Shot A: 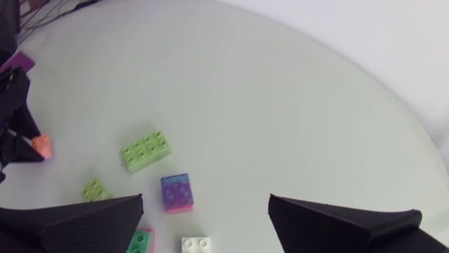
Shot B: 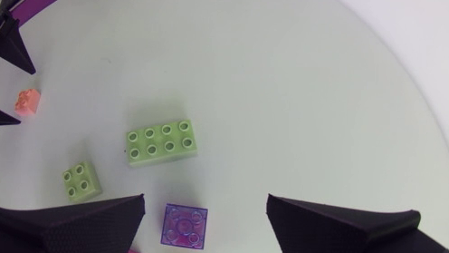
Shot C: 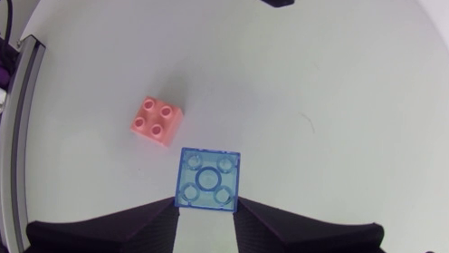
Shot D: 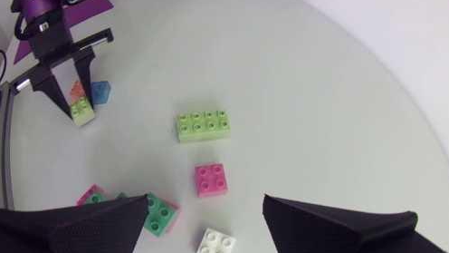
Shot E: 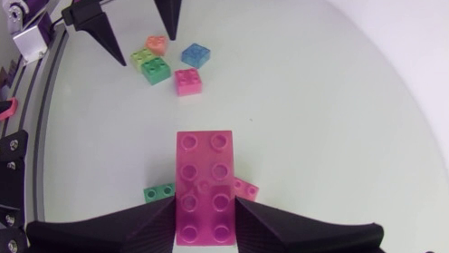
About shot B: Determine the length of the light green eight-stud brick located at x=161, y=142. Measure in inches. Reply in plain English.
The longest side of the light green eight-stud brick located at x=161, y=142 is approximately 2.5 inches.
